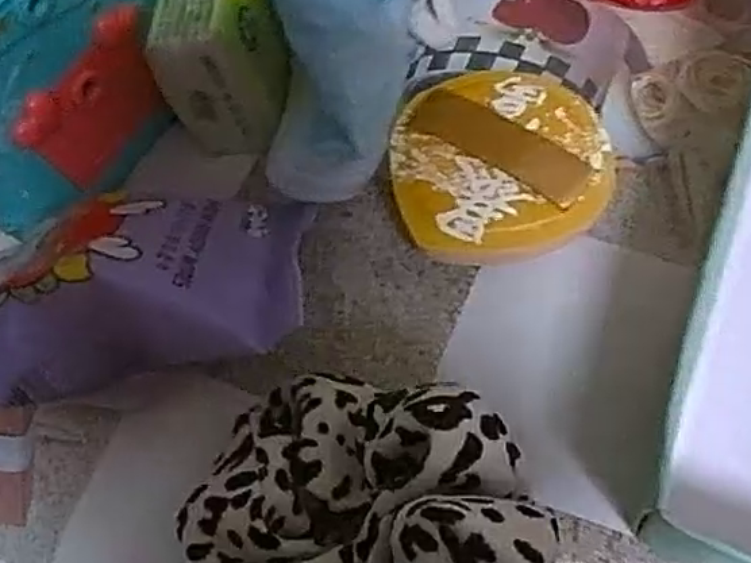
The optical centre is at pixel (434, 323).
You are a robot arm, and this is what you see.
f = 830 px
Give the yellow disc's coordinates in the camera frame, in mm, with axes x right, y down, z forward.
(4, -33, 174)

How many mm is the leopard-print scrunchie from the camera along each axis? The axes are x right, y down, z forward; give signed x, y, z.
(-20, 18, 142)

